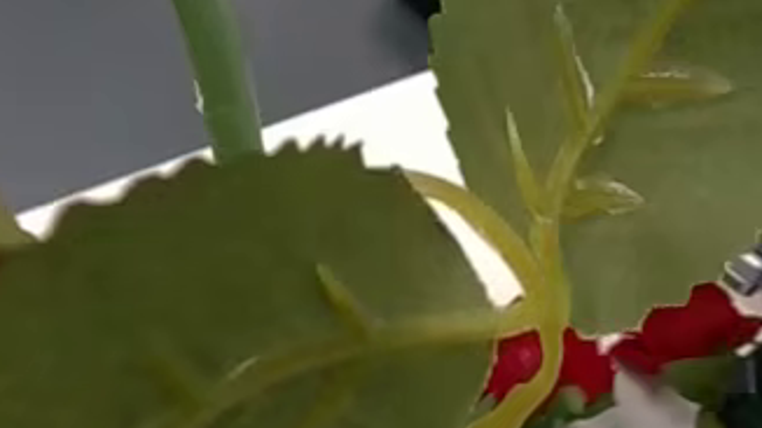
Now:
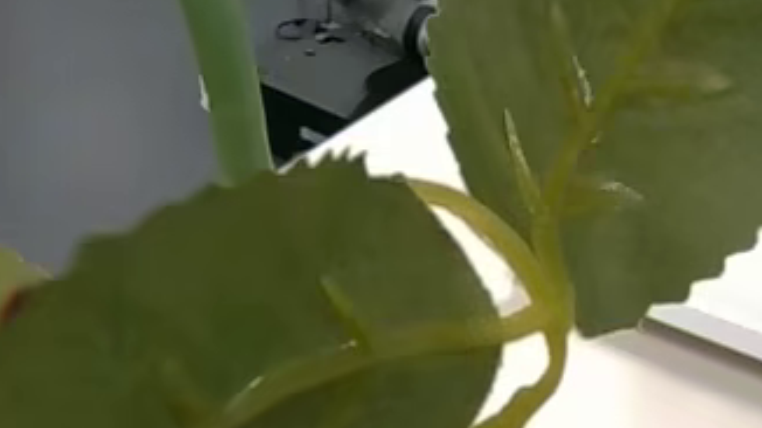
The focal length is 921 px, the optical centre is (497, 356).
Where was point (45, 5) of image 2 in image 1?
out of view
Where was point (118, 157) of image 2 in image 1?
out of view
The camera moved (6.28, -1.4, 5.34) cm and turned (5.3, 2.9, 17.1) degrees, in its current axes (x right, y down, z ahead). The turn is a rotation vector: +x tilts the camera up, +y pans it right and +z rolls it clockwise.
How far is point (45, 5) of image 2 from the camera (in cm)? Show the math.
In image 1: out of view, so can't triangulate
Depth by eye ~ 287.1 cm
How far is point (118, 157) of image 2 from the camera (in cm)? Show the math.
In image 1: out of view, so can't triangulate
Depth by eye ~ 225.0 cm
